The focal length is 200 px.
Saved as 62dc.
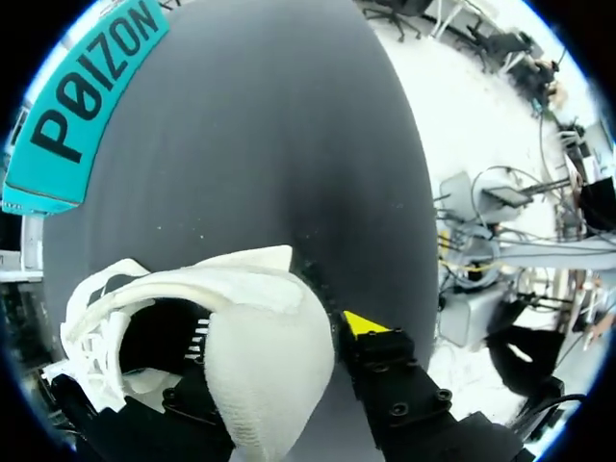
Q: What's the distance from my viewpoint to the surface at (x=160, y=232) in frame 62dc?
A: 14.3 centimeters
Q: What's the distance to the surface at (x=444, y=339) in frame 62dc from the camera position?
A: 74.1 centimeters
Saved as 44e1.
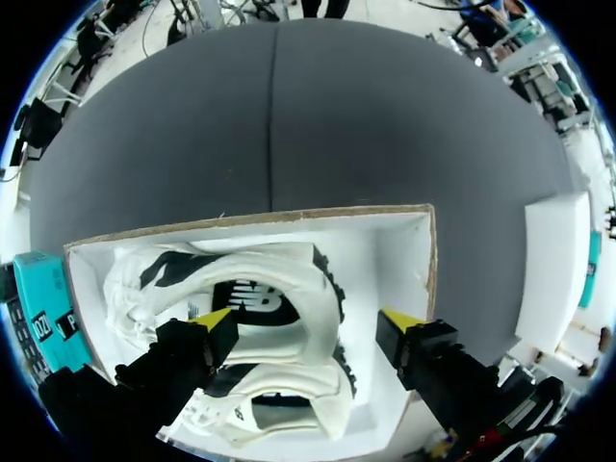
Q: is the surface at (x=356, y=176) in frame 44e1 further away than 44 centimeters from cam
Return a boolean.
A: false
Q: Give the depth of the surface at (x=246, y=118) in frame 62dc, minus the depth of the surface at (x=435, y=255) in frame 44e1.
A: 3.7 centimeters
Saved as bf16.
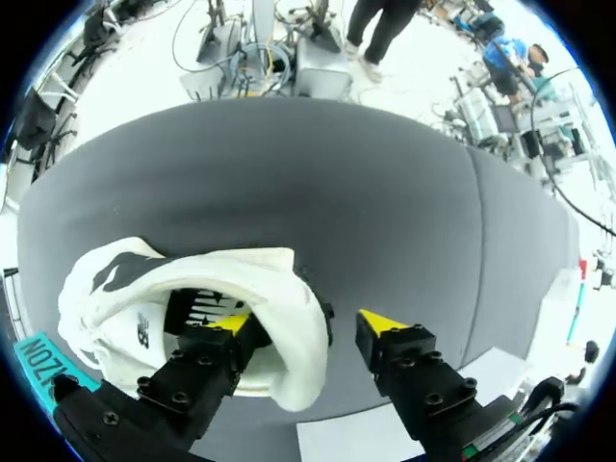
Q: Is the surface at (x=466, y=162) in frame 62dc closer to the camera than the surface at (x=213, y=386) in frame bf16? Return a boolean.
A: false
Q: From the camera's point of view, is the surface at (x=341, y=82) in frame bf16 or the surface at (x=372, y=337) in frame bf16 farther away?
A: the surface at (x=341, y=82) in frame bf16
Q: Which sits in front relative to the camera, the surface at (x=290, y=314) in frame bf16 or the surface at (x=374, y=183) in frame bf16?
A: the surface at (x=290, y=314) in frame bf16
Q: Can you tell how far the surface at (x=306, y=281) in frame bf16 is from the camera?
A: 17.3 centimeters
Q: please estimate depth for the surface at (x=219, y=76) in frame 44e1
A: 19.4 centimeters
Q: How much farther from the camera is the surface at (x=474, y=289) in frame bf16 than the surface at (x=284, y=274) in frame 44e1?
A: 7.7 centimeters
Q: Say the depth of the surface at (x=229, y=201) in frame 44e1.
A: 20.7 centimeters
